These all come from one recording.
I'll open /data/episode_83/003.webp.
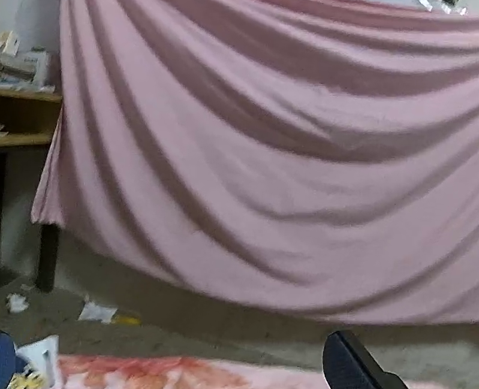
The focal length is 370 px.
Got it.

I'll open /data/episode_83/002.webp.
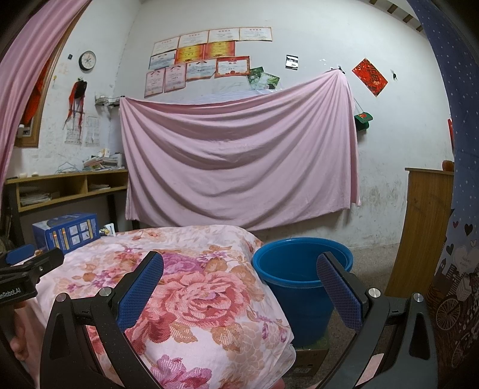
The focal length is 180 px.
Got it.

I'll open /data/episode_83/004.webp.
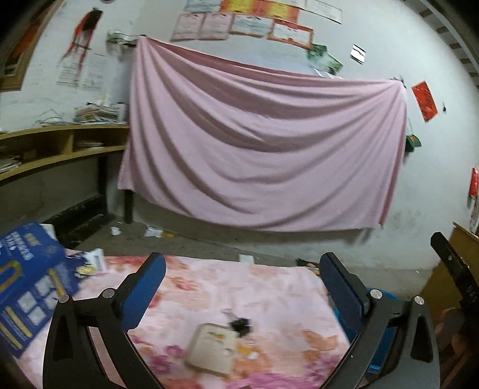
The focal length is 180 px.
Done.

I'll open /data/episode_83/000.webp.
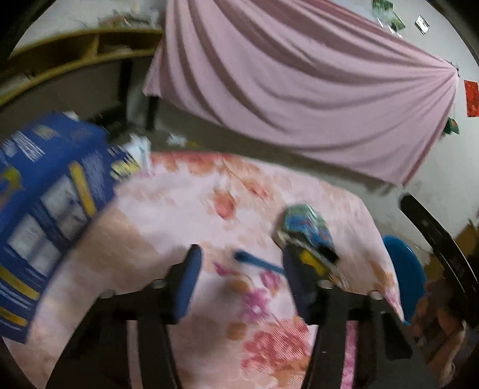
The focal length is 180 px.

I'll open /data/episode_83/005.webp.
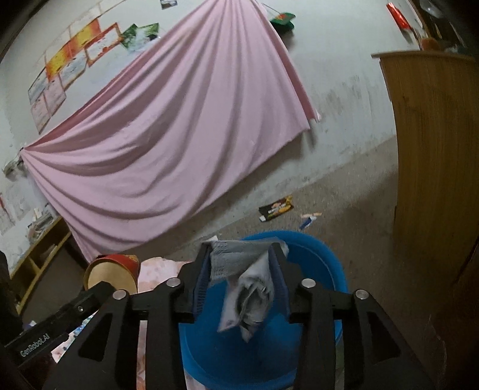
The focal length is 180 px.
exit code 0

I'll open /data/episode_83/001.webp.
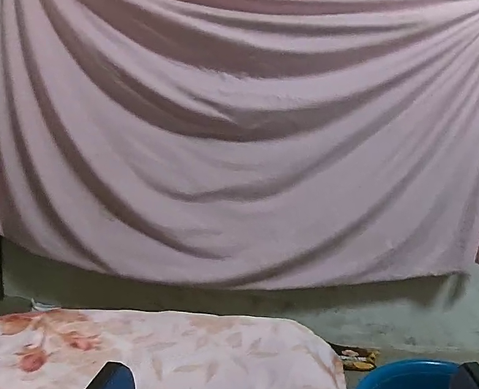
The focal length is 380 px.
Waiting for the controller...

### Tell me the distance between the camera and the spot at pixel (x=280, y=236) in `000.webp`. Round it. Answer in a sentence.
The spot at pixel (x=280, y=236) in `000.webp` is at a depth of 7 inches.

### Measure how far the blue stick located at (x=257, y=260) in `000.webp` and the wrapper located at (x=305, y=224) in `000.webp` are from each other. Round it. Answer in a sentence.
As the crow flies, the blue stick located at (x=257, y=260) in `000.webp` to the wrapper located at (x=305, y=224) in `000.webp` is 3 inches.

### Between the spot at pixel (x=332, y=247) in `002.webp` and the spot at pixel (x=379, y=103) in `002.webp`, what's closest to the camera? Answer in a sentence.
Of the spot at pixel (x=332, y=247) in `002.webp` and the spot at pixel (x=379, y=103) in `002.webp`, the one in front from the camera's view is the spot at pixel (x=332, y=247) in `002.webp`.

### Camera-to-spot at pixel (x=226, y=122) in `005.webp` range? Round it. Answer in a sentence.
The camera sees the spot at pixel (x=226, y=122) in `005.webp` at a depth of 35 inches.

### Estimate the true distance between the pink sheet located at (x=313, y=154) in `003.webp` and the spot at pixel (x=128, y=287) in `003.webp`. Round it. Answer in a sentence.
As the crow flies, the pink sheet located at (x=313, y=154) in `003.webp` to the spot at pixel (x=128, y=287) in `003.webp` is 29 inches.

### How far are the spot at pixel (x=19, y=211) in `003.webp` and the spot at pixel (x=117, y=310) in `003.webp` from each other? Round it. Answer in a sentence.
The segment joining the spot at pixel (x=19, y=211) in `003.webp` and the spot at pixel (x=117, y=310) in `003.webp` has a length of 20 inches.

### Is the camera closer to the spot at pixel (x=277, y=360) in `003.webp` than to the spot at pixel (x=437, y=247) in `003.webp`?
no

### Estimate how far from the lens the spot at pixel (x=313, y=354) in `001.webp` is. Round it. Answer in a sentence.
The depth of the spot at pixel (x=313, y=354) in `001.webp` is 15 inches.

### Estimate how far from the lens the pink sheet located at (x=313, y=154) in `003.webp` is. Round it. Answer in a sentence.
Measured from the camera, the pink sheet located at (x=313, y=154) in `003.webp` is 40 inches away.

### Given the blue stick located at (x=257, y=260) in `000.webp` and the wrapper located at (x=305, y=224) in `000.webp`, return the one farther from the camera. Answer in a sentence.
Given the blue stick located at (x=257, y=260) in `000.webp` and the wrapper located at (x=305, y=224) in `000.webp`, the farther one from the lens is the wrapper.

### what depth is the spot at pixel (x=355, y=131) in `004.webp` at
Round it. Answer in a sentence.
The camera sees the spot at pixel (x=355, y=131) in `004.webp` at a depth of 35 inches.

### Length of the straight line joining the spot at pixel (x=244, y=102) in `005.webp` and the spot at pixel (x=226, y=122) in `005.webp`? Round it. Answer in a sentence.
Measured in 3D, the distance from the spot at pixel (x=244, y=102) in `005.webp` to the spot at pixel (x=226, y=122) in `005.webp` is 6 inches.

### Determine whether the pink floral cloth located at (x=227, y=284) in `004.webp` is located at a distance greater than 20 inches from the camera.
no

